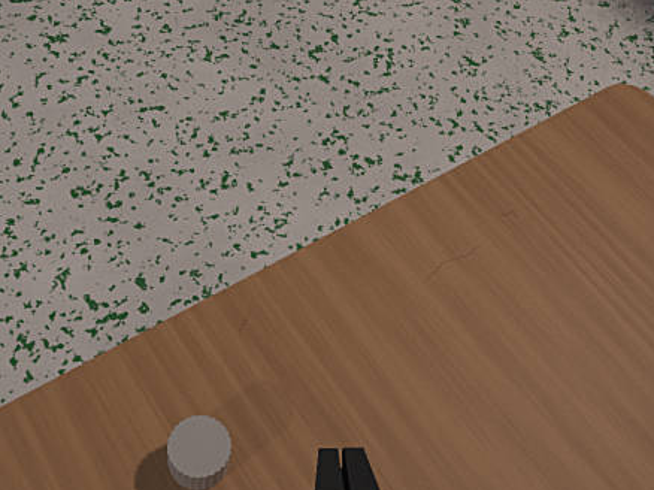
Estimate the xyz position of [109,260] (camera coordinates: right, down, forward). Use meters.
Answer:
(-0.076, 0.005, 0.269)

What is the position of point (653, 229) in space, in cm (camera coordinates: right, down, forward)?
(12.7, -0.6, 31.3)

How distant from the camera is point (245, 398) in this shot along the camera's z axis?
250mm

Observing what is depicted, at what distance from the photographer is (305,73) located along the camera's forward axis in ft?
1.086

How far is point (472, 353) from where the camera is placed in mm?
272

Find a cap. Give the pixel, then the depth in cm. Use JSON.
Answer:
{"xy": [199, 453], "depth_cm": 22.6}

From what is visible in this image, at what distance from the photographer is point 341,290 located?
0.909ft

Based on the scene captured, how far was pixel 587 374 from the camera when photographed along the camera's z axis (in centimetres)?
27.4

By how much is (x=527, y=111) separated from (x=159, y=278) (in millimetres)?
174

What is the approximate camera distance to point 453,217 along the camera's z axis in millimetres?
302

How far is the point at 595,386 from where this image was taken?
272 mm

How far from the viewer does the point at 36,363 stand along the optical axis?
24.6cm
